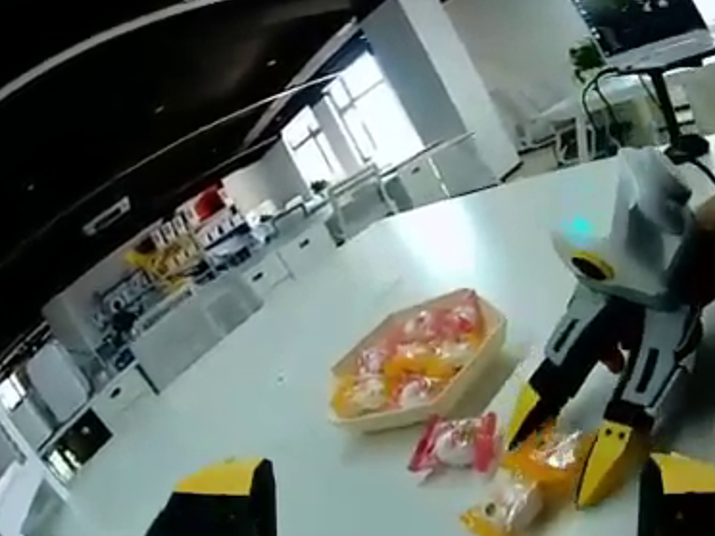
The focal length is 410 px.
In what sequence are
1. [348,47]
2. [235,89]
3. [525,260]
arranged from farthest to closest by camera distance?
[348,47], [235,89], [525,260]

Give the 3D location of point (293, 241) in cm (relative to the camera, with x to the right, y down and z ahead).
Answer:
(-43.9, -17.7, 272.1)

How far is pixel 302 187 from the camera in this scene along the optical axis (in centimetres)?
612.4

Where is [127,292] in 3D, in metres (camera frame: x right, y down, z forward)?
(-4.477, 0.468, 6.899)

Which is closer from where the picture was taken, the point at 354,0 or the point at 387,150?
the point at 354,0

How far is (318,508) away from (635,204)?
13.29 inches

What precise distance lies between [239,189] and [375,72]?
282.0cm

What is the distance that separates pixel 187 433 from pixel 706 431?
2.445 ft

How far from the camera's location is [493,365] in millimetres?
359

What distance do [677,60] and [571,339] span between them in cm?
65.4

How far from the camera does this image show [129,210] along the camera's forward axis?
595.9 centimetres

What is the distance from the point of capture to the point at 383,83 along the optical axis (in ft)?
16.35

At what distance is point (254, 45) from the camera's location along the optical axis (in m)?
3.80

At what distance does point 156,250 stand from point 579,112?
283.36 inches

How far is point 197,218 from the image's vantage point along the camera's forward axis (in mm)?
6462

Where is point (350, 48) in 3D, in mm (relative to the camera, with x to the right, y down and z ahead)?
(-240, -3044, 5143)

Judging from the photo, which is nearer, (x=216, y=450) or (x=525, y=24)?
(x=216, y=450)

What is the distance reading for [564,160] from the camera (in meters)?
2.35

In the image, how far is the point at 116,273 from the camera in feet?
21.65

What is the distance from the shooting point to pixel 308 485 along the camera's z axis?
0.35 meters

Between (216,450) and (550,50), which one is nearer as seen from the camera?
(216,450)

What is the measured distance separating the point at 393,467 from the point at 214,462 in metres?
0.32

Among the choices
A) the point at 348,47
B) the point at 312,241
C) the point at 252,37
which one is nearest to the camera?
the point at 312,241
